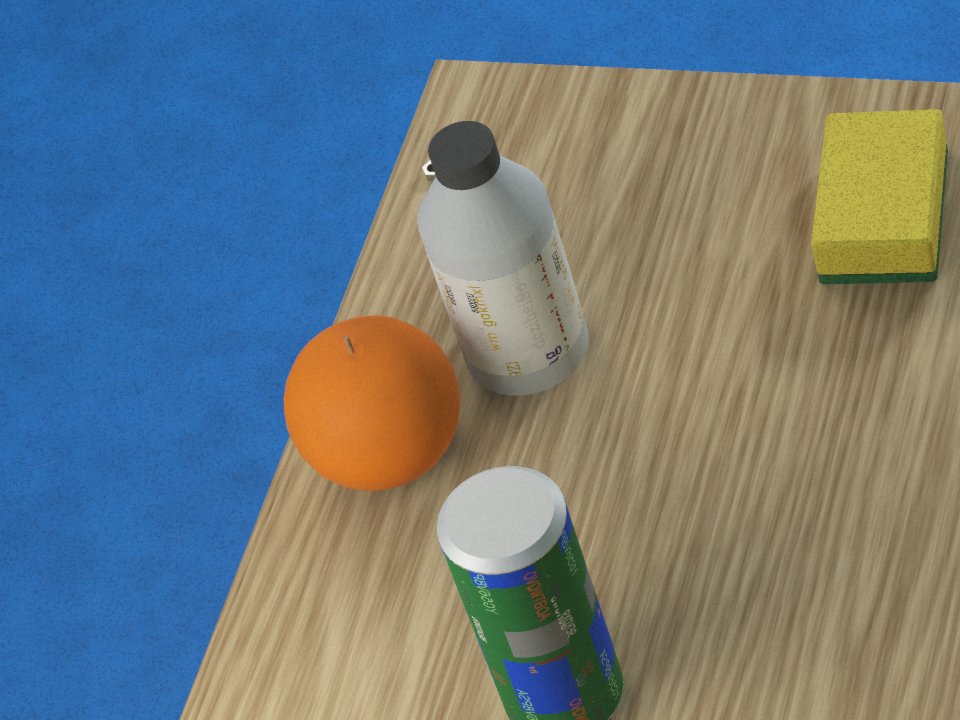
How far does the camera sit from the can located at (x=530, y=596) in meters?
Around 1.18 m

The sponge located at (x=880, y=197) is how far from the bottle located at (x=500, y=265) in meters?
Around 0.19 m

Please report the distance between the lens and the surface at (x=412, y=516). In meters, please.
Around 1.37 m

